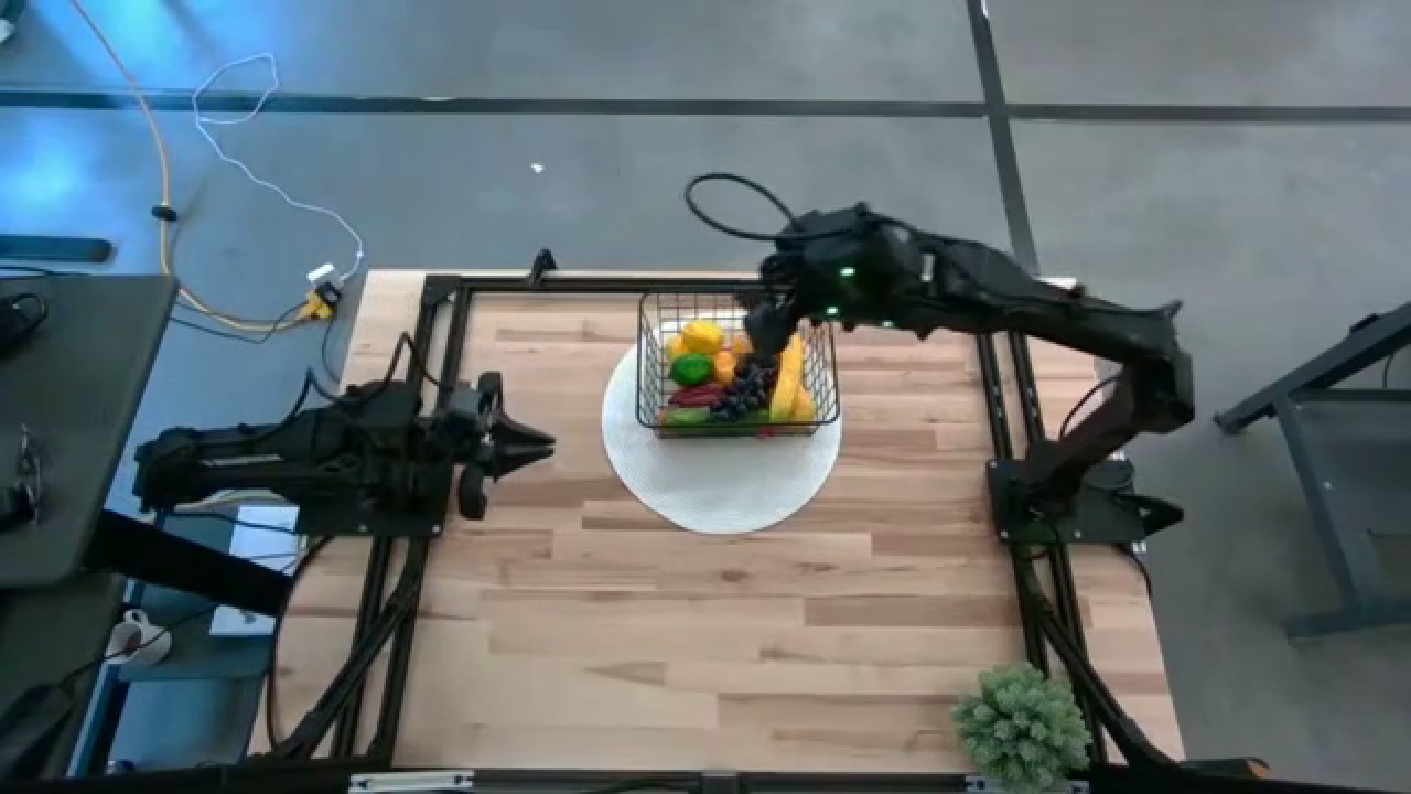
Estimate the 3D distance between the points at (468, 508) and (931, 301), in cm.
54.2
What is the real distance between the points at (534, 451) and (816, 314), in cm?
38.2
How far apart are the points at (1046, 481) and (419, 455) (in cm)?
76.9
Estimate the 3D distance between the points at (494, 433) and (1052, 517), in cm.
73.6
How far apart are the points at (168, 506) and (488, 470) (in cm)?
40.4
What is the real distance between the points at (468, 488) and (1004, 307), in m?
0.577
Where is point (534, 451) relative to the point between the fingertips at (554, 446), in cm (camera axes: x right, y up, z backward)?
-2.0, -0.4, 1.9
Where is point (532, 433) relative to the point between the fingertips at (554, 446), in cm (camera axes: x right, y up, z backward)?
-2.6, 1.7, 0.5
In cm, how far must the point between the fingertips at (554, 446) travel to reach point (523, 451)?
4.0
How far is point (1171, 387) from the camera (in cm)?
63.7
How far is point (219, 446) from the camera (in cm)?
80.4
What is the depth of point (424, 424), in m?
0.824
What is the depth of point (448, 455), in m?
0.826
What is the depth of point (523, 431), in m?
0.864
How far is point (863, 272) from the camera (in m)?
0.593
